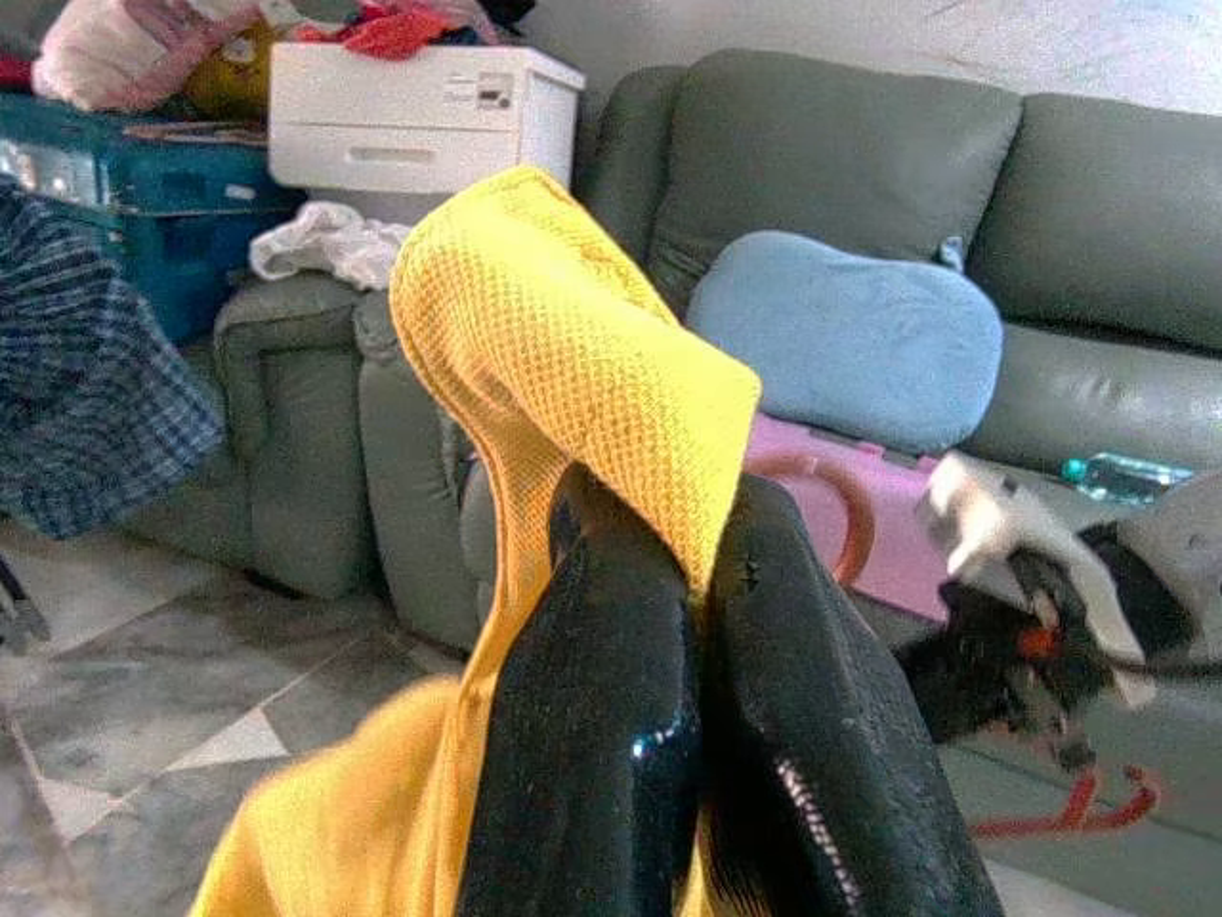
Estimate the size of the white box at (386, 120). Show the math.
Physical size ≈ 43.5 cm
Opposite edges: (269, 119), (573, 124)
Size in the image = sqrt((573 - 269)^2 + (124 - 119)^2) = 304 px
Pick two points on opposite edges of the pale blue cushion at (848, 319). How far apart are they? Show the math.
Physical size ≈ 25.9 cm
Opposite edges: (820, 426), (865, 258)
Size in the image = sqrt((865 - 820)^2 + (426 - 258)^2) = 174 px
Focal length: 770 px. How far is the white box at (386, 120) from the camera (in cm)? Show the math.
Depth = focal length * physical size / size in the image = 770 * 43.5 / 304 = 110.2 cm
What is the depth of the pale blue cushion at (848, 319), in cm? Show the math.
Depth = focal length * physical size / size in the image = 770 * 25.9 / 174 = 114.6 cm
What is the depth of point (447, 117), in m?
1.020
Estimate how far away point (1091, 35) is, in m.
1.201
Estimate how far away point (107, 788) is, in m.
0.930
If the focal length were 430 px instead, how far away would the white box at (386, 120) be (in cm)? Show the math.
Depth = focal length * physical size / size in the image = 430 * 43.5 / 304 = 61.5 cm
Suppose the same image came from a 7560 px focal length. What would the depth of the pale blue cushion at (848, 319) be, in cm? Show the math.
Depth = focal length * physical size / size in the image = 7560 * 25.9 / 174 = 1125.3 cm
